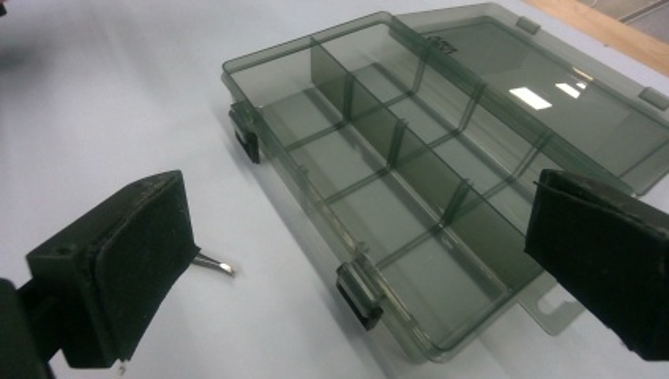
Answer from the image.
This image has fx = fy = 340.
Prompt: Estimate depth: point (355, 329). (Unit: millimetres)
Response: approximately 161 millimeters

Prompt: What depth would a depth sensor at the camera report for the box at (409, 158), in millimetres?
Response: approximately 195 millimeters

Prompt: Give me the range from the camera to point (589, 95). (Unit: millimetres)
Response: approximately 261 millimeters

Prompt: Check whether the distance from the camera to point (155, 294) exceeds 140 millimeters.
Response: no

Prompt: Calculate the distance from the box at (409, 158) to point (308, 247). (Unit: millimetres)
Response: approximately 75 millimeters

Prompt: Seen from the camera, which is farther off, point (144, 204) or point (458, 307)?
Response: point (458, 307)

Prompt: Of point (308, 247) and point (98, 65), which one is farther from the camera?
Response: point (98, 65)

